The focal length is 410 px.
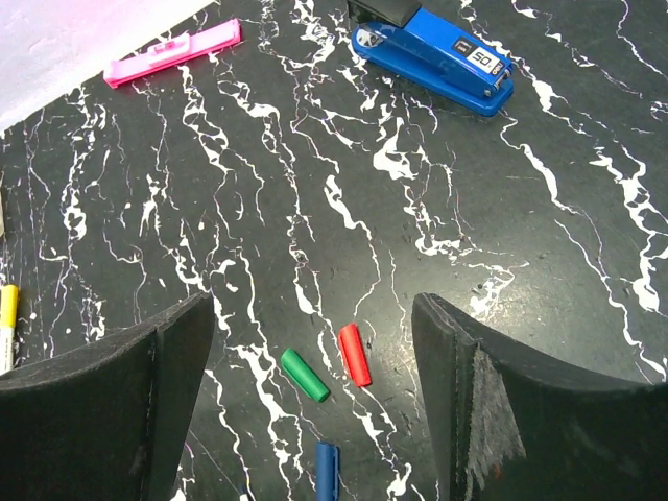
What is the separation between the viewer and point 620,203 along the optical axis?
271 millimetres

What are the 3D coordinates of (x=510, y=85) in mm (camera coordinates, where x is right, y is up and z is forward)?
(134, 129, 311)

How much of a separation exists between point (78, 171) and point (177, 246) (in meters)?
0.167

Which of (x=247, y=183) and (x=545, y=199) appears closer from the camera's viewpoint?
(x=545, y=199)

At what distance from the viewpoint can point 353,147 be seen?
1.124ft

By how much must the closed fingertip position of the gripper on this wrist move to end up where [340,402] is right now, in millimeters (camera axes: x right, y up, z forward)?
(12, -85, 133)

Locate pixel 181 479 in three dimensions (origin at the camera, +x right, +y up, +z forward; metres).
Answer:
(-0.112, -0.164, 0.297)

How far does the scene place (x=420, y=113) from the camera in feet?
1.099

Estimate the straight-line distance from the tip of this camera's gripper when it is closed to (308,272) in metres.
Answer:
0.170

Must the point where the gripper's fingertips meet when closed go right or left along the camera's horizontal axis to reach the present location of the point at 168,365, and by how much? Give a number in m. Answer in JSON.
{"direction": "left", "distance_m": 0.033}

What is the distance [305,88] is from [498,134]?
0.176 meters

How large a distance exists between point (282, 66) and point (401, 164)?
6.49 inches

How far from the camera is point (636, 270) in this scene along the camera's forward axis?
0.257m

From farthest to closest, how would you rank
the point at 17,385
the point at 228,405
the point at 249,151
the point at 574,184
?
the point at 249,151
the point at 228,405
the point at 574,184
the point at 17,385

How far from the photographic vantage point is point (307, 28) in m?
0.399

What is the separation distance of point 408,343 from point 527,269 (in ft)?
0.310

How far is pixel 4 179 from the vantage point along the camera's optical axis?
0.458 metres

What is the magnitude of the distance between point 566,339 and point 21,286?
47.7 cm

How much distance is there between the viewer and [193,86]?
41.9cm

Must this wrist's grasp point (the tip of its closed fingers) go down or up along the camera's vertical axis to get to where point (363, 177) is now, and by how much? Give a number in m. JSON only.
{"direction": "up", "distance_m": 0.078}

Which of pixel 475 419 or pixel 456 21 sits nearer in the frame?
pixel 475 419

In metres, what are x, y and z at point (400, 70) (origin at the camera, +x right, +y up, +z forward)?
(0.055, 0.155, 0.345)

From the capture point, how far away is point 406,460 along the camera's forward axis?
0.261 metres

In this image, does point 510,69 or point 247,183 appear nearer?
point 510,69

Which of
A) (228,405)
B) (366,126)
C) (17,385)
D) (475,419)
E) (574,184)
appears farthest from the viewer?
(366,126)

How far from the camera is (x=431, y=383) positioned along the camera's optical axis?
124 mm

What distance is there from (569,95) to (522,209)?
98 millimetres
